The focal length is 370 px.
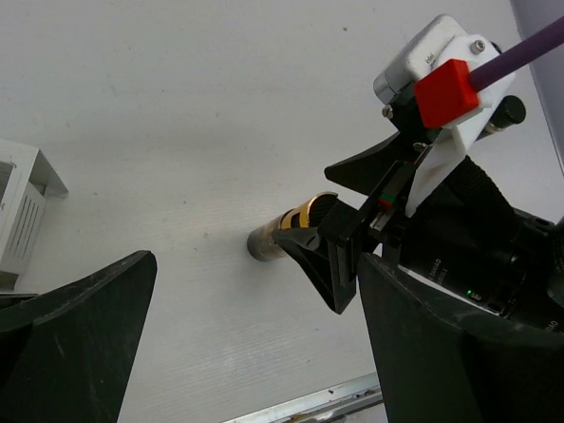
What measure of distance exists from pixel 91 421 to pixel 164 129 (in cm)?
38.1

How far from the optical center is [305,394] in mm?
433

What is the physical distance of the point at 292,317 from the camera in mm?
446

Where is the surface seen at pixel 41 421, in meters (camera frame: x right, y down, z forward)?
(-0.052, 0.045, 0.077)

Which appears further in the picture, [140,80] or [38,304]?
[140,80]

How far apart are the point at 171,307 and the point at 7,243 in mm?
185

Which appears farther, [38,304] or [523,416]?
[38,304]

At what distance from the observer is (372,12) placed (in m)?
0.590

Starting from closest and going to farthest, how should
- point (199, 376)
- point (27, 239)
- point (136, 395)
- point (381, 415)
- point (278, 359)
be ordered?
point (27, 239), point (136, 395), point (199, 376), point (278, 359), point (381, 415)

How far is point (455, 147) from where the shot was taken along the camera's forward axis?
0.156 meters

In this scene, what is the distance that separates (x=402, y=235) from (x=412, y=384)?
0.104 meters

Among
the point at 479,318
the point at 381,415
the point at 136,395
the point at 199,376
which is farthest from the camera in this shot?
the point at 381,415

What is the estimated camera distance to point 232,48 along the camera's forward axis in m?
0.488

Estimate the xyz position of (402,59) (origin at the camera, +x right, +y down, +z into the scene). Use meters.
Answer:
(0.048, -0.060, 0.150)

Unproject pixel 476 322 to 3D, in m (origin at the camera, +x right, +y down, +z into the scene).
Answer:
(0.040, 0.023, 0.078)

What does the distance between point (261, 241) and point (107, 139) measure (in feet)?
0.678

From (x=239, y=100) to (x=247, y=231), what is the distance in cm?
16.9

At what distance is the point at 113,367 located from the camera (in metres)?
0.110

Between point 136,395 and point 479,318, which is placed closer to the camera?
point 479,318

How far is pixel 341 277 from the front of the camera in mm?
206

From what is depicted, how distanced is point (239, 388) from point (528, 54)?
399mm

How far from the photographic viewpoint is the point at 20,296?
0.993 feet

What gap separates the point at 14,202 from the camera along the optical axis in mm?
253
